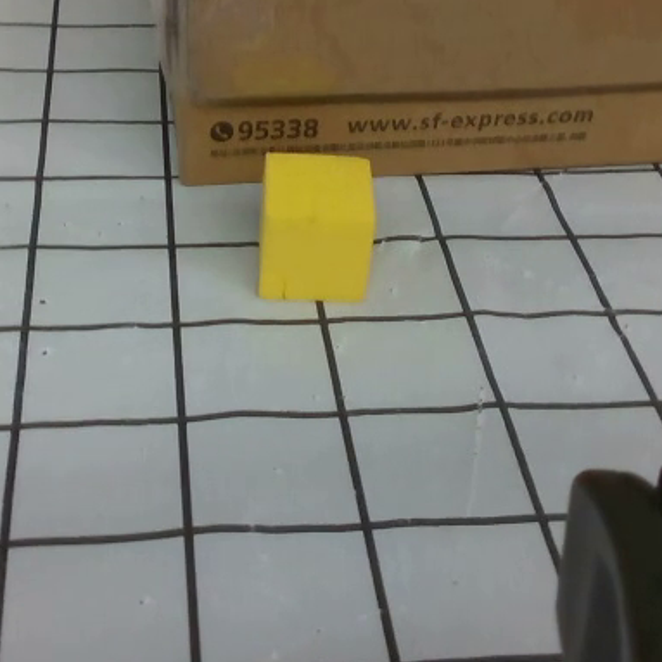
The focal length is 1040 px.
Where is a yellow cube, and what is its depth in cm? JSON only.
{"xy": [315, 223], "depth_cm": 33.4}
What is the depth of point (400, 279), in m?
0.363
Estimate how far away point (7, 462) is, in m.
0.300
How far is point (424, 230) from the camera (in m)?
0.384
